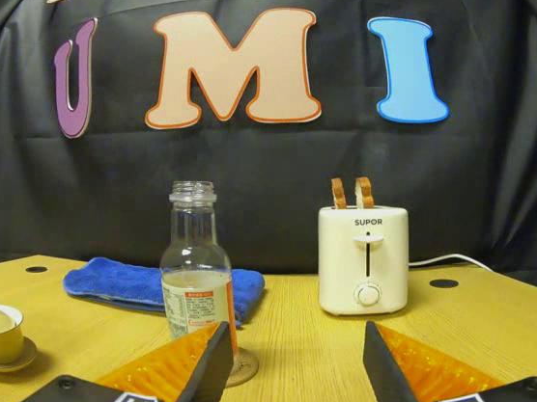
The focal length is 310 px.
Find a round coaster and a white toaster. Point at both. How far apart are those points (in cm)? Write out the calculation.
Round coaster: at (247, 361), depth ≈ 26.6 cm
White toaster: at (363, 233), depth ≈ 39.0 cm
Offset in the image plane ≈ 19.0 cm
Depth offset = 39.0 − 26.6 = 12.4 cm
Straight-line distance = √(offset in the image plane² + depth offset²) = √(19.0² + 12.4²) = 22.7 cm
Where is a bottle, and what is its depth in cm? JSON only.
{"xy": [195, 265], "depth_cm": 22.9}
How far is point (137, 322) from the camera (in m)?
0.34
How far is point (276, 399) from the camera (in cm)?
20.5
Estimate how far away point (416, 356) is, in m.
0.11
